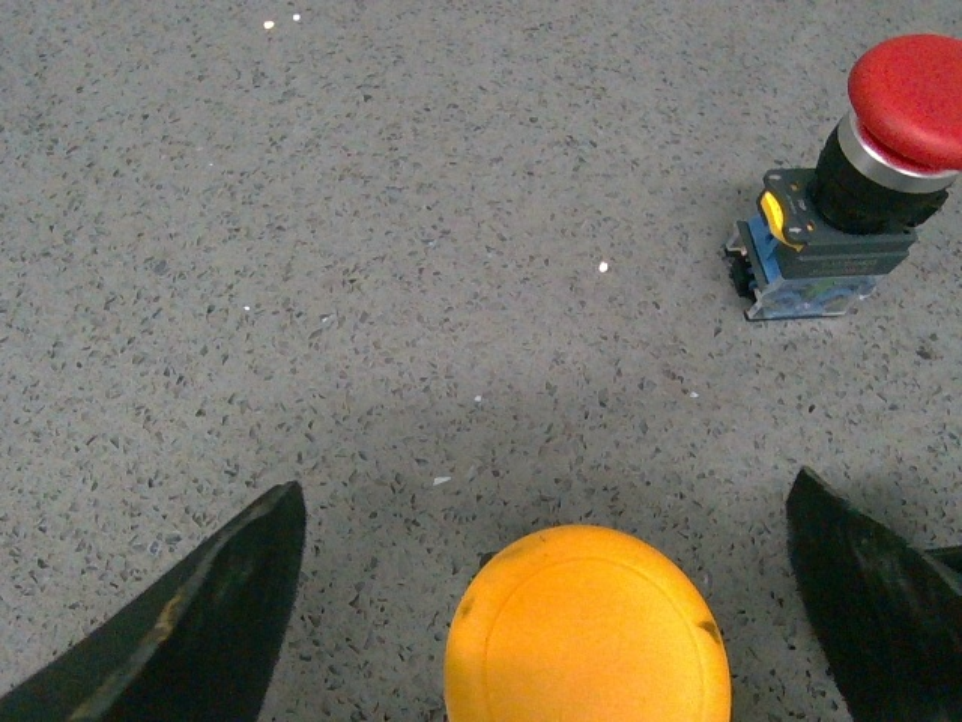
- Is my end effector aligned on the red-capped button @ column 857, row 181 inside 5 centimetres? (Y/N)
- N
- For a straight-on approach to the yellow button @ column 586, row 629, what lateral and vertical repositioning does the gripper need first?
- 0.4 centimetres right, then 0.3 centimetres down
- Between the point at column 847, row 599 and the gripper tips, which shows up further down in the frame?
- the point at column 847, row 599
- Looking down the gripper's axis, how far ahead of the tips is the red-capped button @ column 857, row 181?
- 6.8 centimetres
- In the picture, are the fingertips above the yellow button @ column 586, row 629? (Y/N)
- Y
